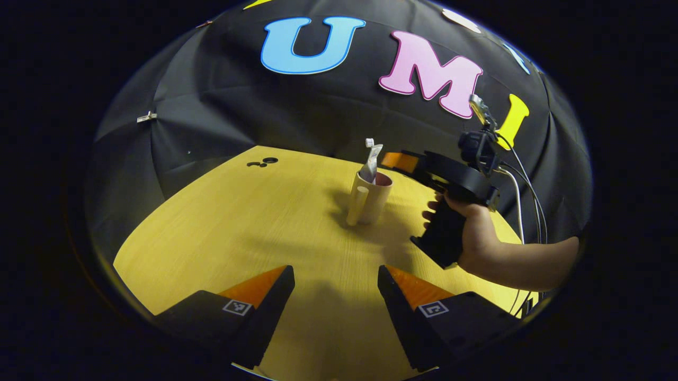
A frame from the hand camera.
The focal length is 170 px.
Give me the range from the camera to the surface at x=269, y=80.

about 38.8 cm

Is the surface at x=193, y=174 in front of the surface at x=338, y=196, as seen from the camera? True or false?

false

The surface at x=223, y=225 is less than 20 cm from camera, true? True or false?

false

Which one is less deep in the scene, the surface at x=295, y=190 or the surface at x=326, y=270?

the surface at x=326, y=270

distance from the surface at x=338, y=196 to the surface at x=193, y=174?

about 57.4 cm

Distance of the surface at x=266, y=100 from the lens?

about 44.3 cm

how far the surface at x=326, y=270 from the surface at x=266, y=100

about 57.4 cm

